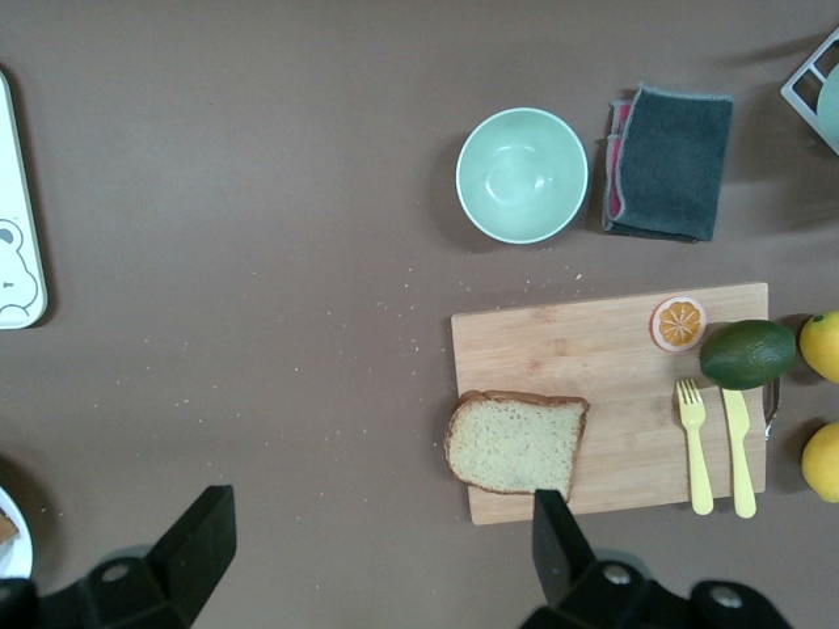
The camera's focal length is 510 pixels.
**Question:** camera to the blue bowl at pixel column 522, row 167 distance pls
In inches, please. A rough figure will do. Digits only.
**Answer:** 19

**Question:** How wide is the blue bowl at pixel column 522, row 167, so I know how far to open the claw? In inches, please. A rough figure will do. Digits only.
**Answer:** 5

